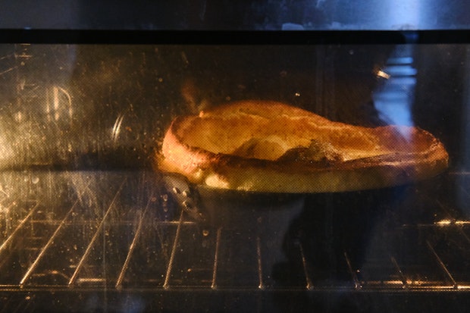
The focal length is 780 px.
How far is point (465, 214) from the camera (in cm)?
72.2
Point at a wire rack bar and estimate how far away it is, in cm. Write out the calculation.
Position in the image: (94, 238)
Opposite edges: (69, 286), (125, 179)
Size in pixels = √((125 - 69)² + (286 - 179)²) = 121 px
Physical size ≈ 11.3 cm
Distance from the camera = focal length × physical size / size in pixels = 780 × 11.3 / 121 = 72.8 cm
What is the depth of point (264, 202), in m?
0.71
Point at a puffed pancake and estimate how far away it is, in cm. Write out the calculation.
Position in the image: (293, 150)
Opposite edges: (164, 143), (448, 157)
Size in pixels = √((448 - 164)² + (157 - 143)²) = 284 px
Physical size ≈ 26.7 cm
Distance from the camera = focal length × physical size / size in pixels = 780 × 26.7 / 284 = 73.3 cm
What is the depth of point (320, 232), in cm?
71.5
